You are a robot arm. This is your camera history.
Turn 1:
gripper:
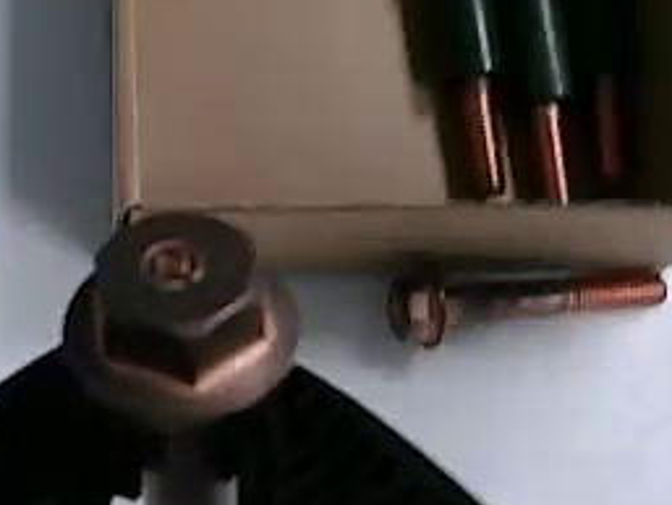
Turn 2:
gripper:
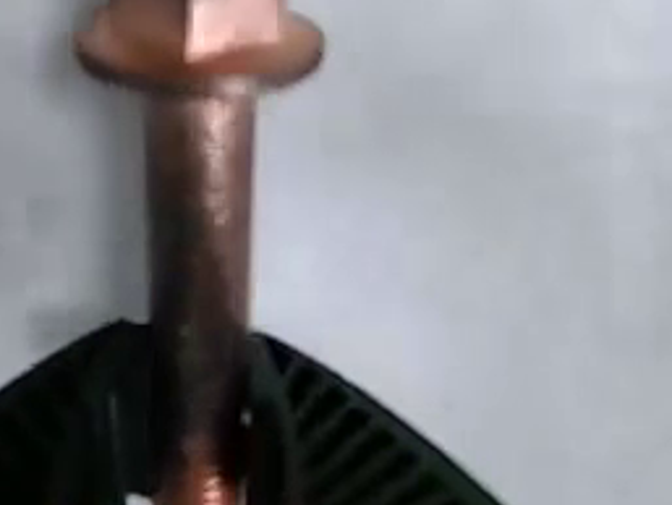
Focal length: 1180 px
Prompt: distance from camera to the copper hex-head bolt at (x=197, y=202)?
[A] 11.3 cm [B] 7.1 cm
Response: A

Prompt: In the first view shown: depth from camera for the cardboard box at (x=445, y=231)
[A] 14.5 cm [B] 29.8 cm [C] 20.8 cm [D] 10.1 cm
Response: B

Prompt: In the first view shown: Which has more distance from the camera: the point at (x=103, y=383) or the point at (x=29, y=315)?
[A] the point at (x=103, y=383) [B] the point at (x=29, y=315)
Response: B

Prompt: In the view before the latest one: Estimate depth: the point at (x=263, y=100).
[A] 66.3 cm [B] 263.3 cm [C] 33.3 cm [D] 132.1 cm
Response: C

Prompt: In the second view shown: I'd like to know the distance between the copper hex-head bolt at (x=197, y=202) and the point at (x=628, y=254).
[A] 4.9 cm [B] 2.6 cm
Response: A

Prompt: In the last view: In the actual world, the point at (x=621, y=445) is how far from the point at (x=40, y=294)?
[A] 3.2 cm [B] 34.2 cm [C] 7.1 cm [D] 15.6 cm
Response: C

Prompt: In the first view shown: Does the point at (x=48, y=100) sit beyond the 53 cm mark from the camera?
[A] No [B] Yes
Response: A

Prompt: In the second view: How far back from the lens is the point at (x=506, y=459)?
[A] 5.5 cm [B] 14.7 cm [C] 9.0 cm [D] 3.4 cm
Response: B

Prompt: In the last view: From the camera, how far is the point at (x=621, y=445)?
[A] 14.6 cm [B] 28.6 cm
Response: A

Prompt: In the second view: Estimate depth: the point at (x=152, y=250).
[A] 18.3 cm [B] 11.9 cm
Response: B

